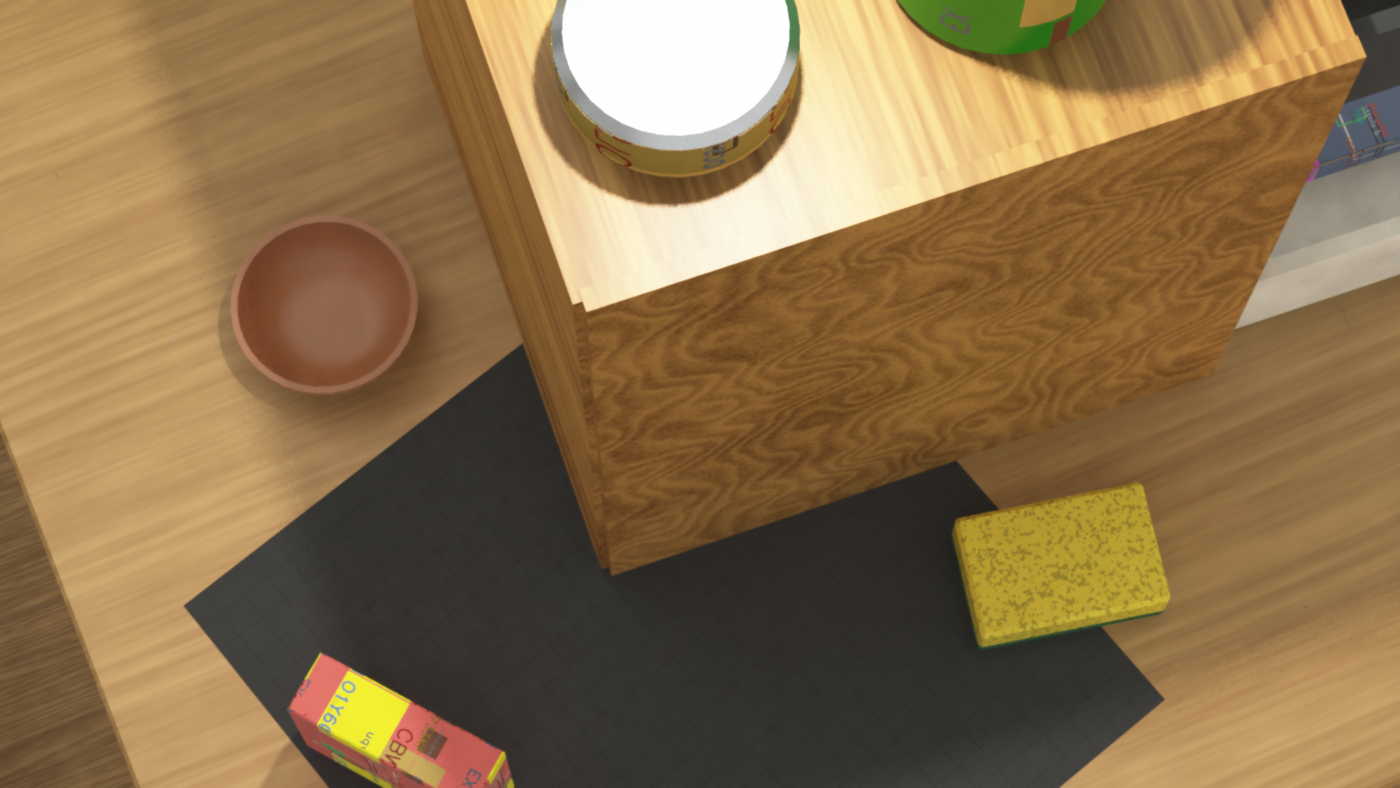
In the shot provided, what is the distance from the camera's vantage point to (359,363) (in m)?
1.597

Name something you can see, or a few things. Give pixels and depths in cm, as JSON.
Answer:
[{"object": "sponge", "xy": [1060, 566], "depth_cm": 154.9}]

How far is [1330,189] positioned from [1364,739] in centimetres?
25.3

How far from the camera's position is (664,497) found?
1.477m

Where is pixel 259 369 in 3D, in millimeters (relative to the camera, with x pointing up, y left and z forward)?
(11, 196, 1575)

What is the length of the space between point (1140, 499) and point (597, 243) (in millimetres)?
424

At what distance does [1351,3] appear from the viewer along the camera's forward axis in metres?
1.339

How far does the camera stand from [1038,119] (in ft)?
4.031

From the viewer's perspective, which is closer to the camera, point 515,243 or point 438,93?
point 515,243

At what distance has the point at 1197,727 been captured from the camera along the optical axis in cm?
155.6

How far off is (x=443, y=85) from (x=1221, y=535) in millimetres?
400

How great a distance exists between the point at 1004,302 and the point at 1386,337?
30.4 cm

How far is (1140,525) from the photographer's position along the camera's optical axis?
1.554 metres

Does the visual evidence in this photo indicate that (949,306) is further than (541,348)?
No

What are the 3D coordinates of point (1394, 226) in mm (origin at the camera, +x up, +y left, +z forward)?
(73, -303, 1541)

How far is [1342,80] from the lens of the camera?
1.251m

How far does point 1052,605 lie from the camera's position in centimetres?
154.4

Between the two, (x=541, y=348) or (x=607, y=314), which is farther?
(x=541, y=348)
